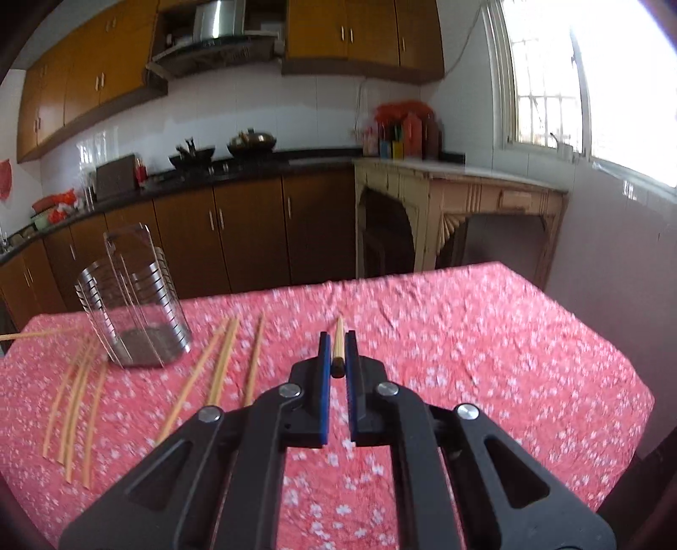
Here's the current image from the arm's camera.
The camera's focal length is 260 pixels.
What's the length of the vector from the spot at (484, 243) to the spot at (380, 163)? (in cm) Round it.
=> distance from the spot at (484, 243) to the spot at (380, 163) is roughly 94 centimeters
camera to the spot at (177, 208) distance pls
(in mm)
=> Relative to the camera, the spot at (177, 208) sits at a depth of 1192 millimeters.
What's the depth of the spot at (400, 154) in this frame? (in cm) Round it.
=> The range from the camera to the spot at (400, 154) is 167 centimeters.
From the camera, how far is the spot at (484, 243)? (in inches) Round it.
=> From the lens, the spot at (484, 243) is about 57 inches away.
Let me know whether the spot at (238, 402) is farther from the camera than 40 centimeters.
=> no
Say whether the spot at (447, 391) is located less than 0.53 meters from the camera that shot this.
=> yes
